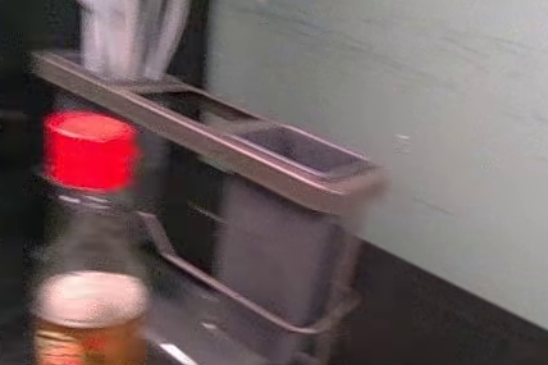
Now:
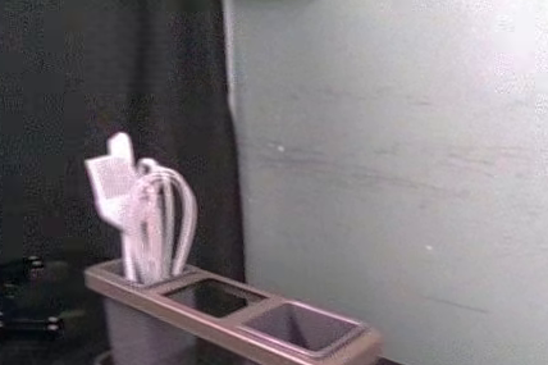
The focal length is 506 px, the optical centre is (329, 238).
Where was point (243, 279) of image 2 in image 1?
hidden
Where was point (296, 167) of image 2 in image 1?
[273, 23]
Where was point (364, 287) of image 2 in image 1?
hidden
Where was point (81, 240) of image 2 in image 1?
[15, 58]
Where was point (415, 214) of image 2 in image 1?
[394, 98]
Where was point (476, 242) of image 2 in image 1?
[451, 138]
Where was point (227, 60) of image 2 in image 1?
out of view
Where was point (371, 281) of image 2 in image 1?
hidden
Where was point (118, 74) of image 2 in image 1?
out of view
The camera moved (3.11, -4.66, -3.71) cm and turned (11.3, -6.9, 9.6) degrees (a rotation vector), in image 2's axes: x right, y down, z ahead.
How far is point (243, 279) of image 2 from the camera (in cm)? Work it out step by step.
Match in image 1: hidden, so can't triangulate
Depth ≈ 113.0 cm
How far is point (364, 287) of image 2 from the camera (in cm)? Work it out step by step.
Match in image 1: hidden, so can't triangulate
Depth ≈ 96.4 cm
